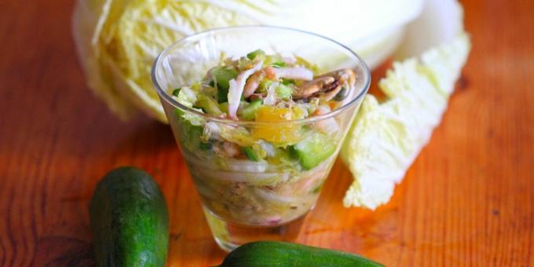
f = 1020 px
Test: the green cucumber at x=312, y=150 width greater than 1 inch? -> No.
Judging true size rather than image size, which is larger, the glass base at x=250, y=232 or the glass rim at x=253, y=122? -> The glass rim.
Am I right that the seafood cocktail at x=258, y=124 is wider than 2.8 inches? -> Yes.
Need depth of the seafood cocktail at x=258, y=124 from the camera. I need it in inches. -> 16 inches.
